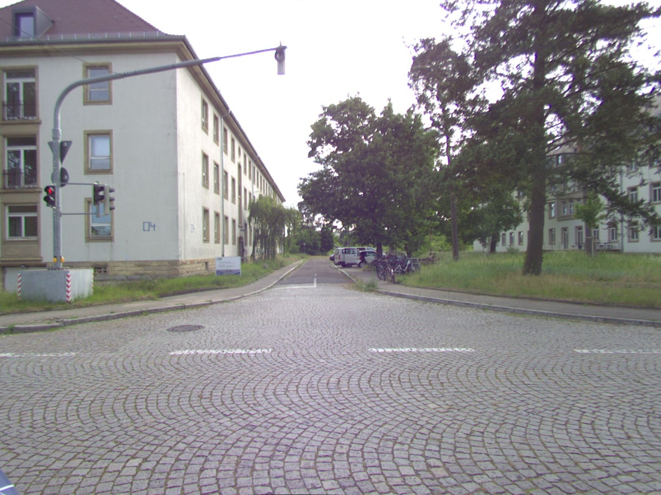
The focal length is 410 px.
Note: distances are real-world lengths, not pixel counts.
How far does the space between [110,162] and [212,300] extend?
39.5 ft

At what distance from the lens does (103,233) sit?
23.4 metres

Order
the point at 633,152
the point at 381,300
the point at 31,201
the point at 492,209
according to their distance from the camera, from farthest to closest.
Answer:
the point at 492,209 > the point at 31,201 > the point at 633,152 > the point at 381,300

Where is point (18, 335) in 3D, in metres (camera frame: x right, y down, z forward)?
(-6.27, 1.73, 7.84)

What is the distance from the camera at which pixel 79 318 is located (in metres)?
9.54

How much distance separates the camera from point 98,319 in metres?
9.79

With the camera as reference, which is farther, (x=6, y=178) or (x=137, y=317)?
(x=6, y=178)

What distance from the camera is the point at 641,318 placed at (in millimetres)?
9031

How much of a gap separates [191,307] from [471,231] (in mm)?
56340

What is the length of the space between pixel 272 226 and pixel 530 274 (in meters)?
26.8

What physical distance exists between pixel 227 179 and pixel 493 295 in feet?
80.7

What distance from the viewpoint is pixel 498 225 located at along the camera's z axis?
56151 mm

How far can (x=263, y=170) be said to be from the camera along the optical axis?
53.0 meters

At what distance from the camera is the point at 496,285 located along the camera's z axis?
14.2m

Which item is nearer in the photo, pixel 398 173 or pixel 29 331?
pixel 29 331

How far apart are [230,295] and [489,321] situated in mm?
9162

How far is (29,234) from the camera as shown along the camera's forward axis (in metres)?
22.7

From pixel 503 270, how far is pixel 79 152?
21.3 metres

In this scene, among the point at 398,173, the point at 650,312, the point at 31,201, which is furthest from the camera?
the point at 398,173

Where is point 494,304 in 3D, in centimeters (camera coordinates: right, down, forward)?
(427, 146, 1120)

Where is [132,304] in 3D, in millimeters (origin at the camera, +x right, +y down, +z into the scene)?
(-5756, 1609, 11585)

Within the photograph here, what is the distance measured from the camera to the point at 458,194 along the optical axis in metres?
15.2

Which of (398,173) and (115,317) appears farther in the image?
(398,173)
